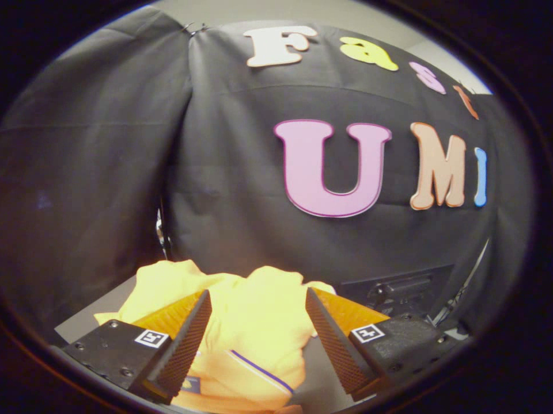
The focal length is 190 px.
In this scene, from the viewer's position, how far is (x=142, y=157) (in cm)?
38.8

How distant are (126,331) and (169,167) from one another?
1.918 feet

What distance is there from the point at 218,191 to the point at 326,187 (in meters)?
0.31

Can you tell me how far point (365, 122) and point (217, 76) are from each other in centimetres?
50.9

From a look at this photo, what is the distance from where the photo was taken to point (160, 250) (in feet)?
1.70

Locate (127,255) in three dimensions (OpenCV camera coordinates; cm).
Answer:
(-40.1, 14.6, 37.9)

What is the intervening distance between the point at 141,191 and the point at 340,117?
600mm

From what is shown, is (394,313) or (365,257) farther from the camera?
(365,257)

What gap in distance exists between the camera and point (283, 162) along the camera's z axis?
0.52 m

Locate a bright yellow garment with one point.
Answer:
[245,322]

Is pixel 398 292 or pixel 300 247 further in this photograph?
pixel 300 247

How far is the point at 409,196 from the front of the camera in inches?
19.50

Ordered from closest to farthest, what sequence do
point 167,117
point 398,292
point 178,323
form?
1. point 178,323
2. point 398,292
3. point 167,117

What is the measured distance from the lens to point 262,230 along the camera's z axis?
0.55m

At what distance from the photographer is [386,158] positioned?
0.48 metres

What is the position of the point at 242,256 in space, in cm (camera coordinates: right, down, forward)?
(-10.4, 17.6, 56.5)

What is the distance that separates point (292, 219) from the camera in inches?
21.19

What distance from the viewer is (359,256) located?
1.788ft

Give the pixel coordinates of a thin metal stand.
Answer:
(455, 299)
